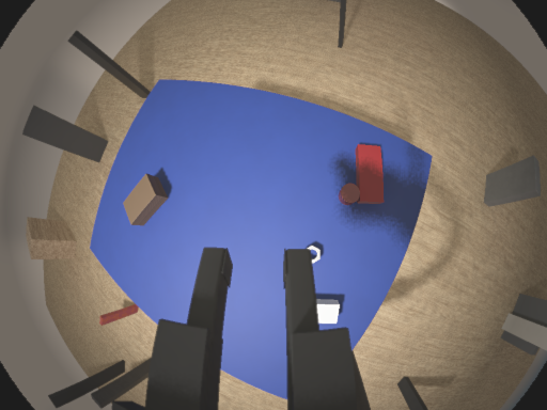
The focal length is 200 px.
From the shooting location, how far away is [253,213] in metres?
0.340

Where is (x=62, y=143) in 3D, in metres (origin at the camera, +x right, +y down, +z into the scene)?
(-2.132, -0.621, 1.067)

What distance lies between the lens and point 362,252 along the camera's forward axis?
297 mm

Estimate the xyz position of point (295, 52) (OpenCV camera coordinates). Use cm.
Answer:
(18.7, -129.7, 130.9)

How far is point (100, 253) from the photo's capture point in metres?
0.415

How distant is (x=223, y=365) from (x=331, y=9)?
285.8 centimetres

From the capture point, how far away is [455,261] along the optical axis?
35.01 inches

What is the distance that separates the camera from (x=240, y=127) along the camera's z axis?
368mm

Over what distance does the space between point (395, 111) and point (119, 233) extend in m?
1.638

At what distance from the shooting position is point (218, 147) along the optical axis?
37.1cm

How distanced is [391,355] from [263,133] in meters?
1.528

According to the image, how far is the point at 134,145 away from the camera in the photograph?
0.430 metres

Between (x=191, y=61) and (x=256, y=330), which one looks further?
(x=191, y=61)

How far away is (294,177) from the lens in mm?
335

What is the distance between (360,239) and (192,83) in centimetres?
53.3

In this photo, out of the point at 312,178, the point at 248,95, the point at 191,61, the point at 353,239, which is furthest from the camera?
the point at 191,61

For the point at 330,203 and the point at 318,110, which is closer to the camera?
the point at 330,203
